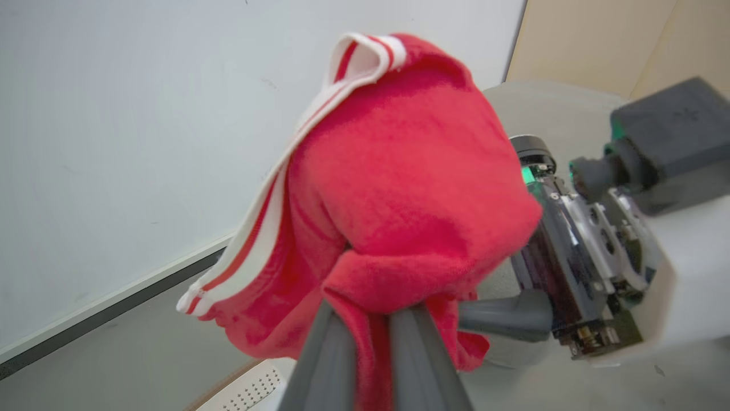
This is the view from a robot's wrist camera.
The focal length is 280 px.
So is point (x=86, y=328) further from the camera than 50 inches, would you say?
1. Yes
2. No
2
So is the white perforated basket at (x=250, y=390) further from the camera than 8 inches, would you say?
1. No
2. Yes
2
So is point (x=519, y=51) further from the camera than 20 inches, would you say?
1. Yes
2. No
1
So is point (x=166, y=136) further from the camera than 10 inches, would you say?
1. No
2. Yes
2
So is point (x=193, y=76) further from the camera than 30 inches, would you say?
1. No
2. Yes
1
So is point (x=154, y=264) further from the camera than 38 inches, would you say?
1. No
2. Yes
1
